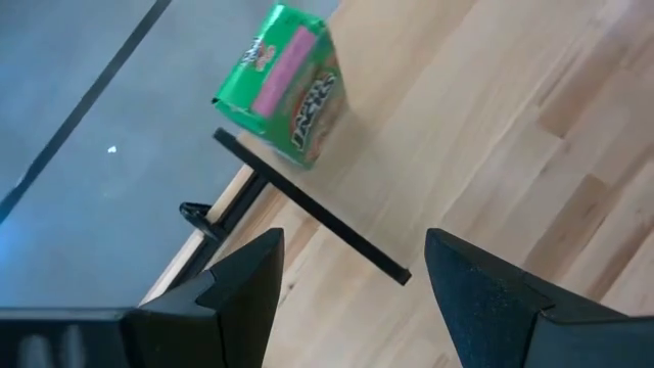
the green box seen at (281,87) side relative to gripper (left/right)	left
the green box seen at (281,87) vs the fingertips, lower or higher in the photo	higher
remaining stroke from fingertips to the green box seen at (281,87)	0.10 metres
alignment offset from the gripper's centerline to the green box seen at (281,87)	left by 0.04 metres; up by 0.04 metres
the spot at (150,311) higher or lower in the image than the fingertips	lower
